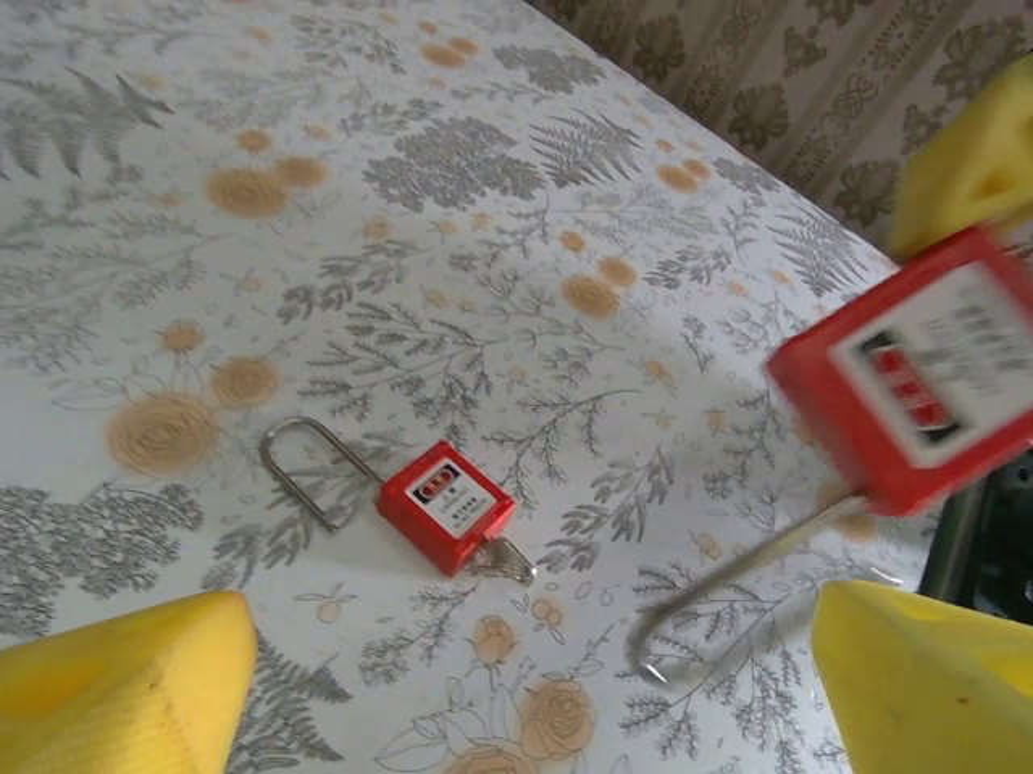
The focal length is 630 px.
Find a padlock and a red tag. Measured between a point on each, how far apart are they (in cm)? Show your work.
Padlock: at (439, 500), depth: about 26.2 cm
Red tag: at (909, 382), depth: about 11.3 cm
Difference in the image plane: about 11.5 cm
Depth difference = 26.2 - 11.3 = 14.9 cm
Total distance = sqrt(difference in the image plane^2 + depth difference^2) = sqrt(11.5^2 + 14.9^2) = 18.8 cm
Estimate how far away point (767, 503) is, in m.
0.35
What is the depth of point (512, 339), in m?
0.37
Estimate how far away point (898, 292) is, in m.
0.12
